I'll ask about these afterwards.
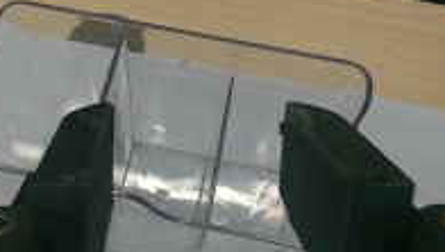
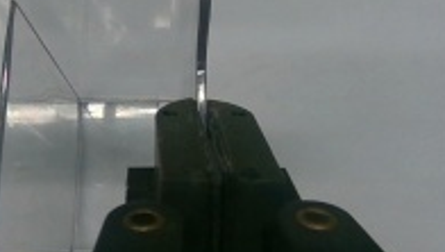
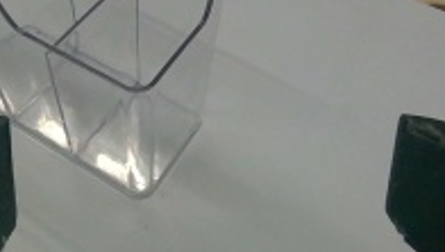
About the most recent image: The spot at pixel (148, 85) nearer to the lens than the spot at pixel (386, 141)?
Yep.
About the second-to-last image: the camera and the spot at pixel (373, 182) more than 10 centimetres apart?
Yep.
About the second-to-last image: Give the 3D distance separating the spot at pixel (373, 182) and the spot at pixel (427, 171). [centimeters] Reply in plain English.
Roughly 2.0 centimetres.
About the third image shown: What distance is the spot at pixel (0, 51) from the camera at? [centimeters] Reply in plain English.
19.1 centimetres, roughly.
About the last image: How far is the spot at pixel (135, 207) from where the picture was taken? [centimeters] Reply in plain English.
The camera is 23.0 centimetres from the spot at pixel (135, 207).
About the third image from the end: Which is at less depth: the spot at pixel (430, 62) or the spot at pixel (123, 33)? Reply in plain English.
Going with the spot at pixel (123, 33).
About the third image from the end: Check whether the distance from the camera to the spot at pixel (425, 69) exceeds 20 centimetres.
Yep.
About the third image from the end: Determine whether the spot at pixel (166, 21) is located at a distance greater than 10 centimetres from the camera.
Yep.
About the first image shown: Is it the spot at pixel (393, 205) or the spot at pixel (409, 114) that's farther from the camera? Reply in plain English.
My answer is the spot at pixel (409, 114).
